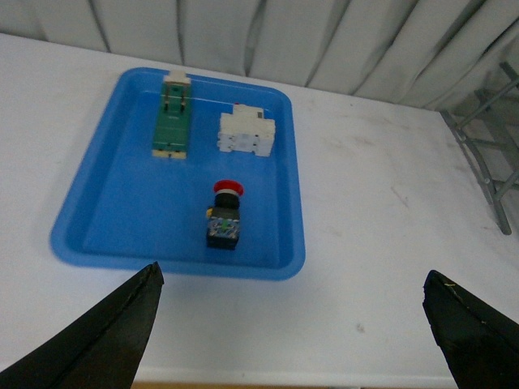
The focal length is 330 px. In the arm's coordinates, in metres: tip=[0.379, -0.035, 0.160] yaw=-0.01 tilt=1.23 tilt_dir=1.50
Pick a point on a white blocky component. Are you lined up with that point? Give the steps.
White blocky component: pixel (246, 131)
Going straight down, the gripper lands: below the picture
Error right in the picture ≈ 0.008 m
Error up in the picture ≈ 0.300 m
Picture right, in the arm's axes = (cos(yaw), sin(yaw)) = (cos(-0.01), sin(-0.01)) = (1.000, -0.010)
Picture up, in the arm's axes = (-sin(yaw), cos(yaw)) = (0.010, 1.000)
Move = error right × picture right + error up × picture up = 0.008 × (1.000, -0.010) + 0.300 × (0.010, 1.000) = (0.011, 0.300) m
New position = tip + move = (0.379, -0.035) + (0.011, 0.300) = (0.390, 0.265) m
Length of the move = √(0.011² + 0.300²) = 0.300 m
Lined up (within 0.02 m)? 0.300 ≥ 0.02, so no
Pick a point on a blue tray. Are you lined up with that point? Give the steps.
Blue tray: pixel (134, 208)
Going straight down, the gripper lands: below the picture
Error right in the picture ≈ -0.113 m
Error up in the picture ≈ 0.186 m
Picture right, in the arm's axes = (cos(yaw), sin(yaw)) = (cos(-0.01), sin(-0.01)) = (1.000, -0.010)
Picture up, in the arm's axes = (-sin(yaw), cos(yaw)) = (0.010, 1.000)
Move = error right × picture right + error up × picture up = -0.113 × (1.000, -0.010) + 0.186 × (0.010, 1.000) = (-0.111, 0.187) m
New position = tip + move = (0.379, -0.035) + (-0.111, 0.187) = (0.268, 0.152) m
Length of the move = √((-0.111)² + 0.187²) = 0.217 m
Lined up (within 0.02 m)? 0.217 ≥ 0.02, so no
